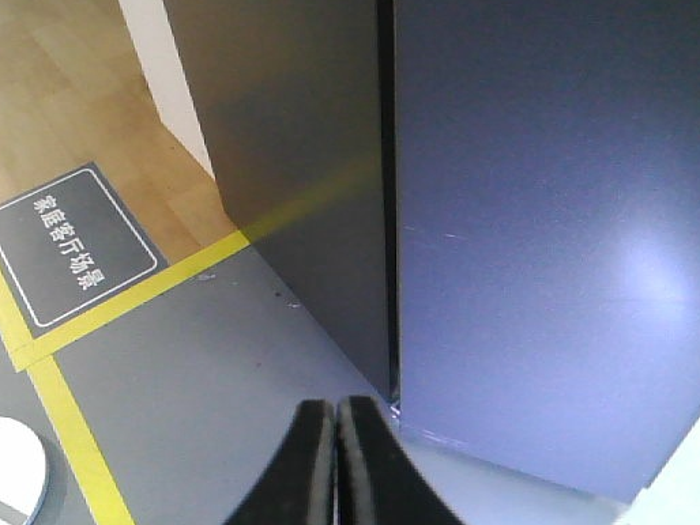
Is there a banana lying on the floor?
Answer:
No, there is no banana on the floor.
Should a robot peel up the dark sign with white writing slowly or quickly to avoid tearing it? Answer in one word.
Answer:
Slowly
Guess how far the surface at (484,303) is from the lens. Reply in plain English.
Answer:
Along the camera's viewing axis, the surface at (484,303) is 79 centimetres out.
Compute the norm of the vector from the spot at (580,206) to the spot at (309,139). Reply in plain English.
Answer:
The direct distance between the spot at (580,206) and the spot at (309,139) works out to 38 centimetres.
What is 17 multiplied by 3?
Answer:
17 multiplied by 3 is 51.
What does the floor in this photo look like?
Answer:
Part of the floor is smooth and grey, and another part is brown like wood, with yellow tape between them.
